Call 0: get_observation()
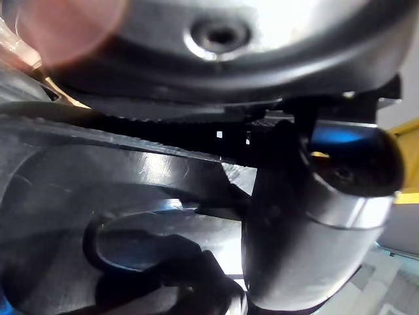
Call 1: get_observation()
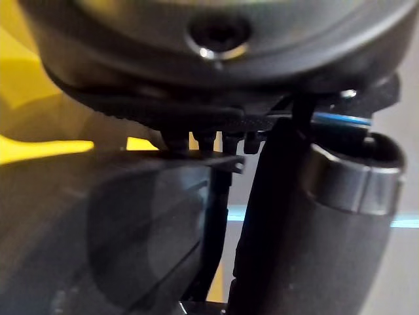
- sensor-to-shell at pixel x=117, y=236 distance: 7 centimeters
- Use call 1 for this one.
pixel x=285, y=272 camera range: 6 centimeters
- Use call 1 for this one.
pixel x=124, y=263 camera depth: 7 centimeters
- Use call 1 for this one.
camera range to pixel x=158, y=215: 8 centimeters
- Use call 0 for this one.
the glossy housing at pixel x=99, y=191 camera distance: 11 centimeters
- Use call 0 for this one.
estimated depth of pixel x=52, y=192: 10 centimeters
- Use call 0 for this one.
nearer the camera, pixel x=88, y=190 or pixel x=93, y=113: Pixel x=93, y=113
